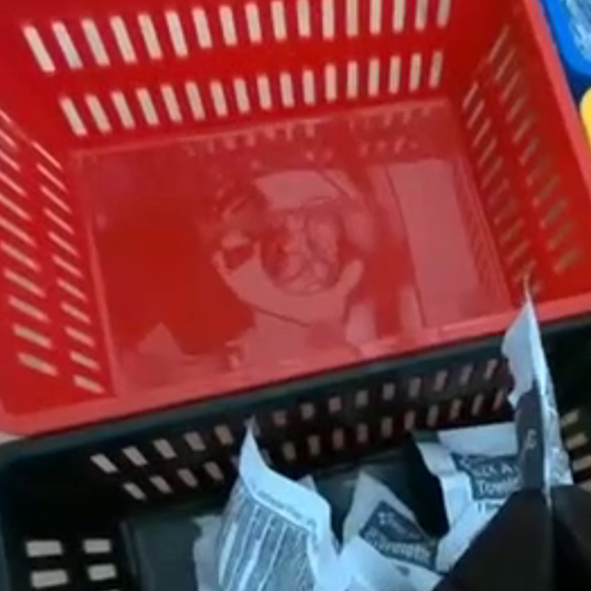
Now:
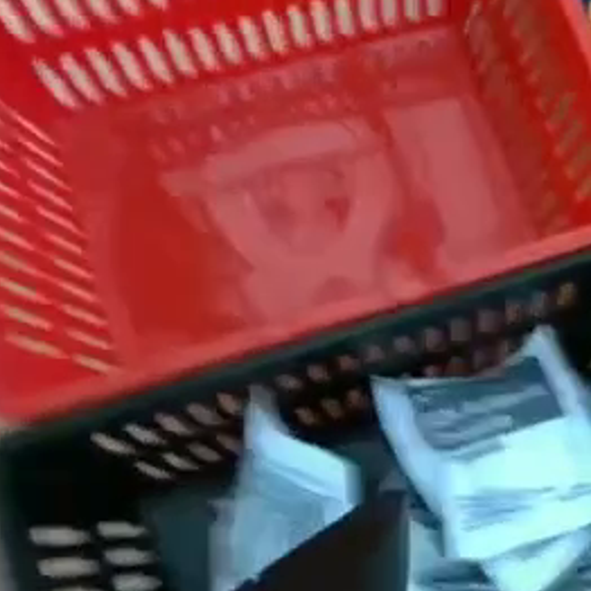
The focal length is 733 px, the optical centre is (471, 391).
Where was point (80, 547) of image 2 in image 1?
[65, 561]
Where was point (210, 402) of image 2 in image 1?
[205, 431]
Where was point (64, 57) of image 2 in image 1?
[85, 94]
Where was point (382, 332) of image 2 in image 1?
[370, 379]
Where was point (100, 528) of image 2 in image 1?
[85, 544]
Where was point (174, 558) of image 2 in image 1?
[148, 576]
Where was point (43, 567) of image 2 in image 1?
[35, 579]
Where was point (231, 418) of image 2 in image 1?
[221, 448]
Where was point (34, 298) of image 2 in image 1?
[43, 320]
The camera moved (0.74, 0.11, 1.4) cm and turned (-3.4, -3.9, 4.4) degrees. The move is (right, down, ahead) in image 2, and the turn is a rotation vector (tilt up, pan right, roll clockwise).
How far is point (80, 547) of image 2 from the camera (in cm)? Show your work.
In image 1: (65, 561)
Lens distortion: small
Corrected for the turn = (65, 561) rotated by (3.4, 3.9, -4.4) degrees = (144, 538)
Disparity in x = 144 - 80 = 64 px
Pixels from centre = 144 - 471 = -327 px
Depth = (focal length * move right - pixels from centre * move ahead) / disparity = (733 * 0.74 - (-327) * 1.4) / 64 = (542.42 - (-457.8)) / 64 = 1000.22 / 64 = 15.6 cm
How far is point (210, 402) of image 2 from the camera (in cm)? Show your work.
In image 1: (205, 431)
Lens distortion: small
Corrected for the turn = (205, 431) rotated by (3.4, 3.9, -4.4) degrees = (263, 405)
Disparity in x = 263 - 210 = 53 px
Pixels from centre = 263 - 471 = -208 px
Depth = (focal length * move right - pixels from centre * move ahead) / disparity = (733 * 0.74 - (-208) * 1.4) / 53 = (542.42 - (-291.2)) / 53 = 833.62 / 53 = 15.7 cm
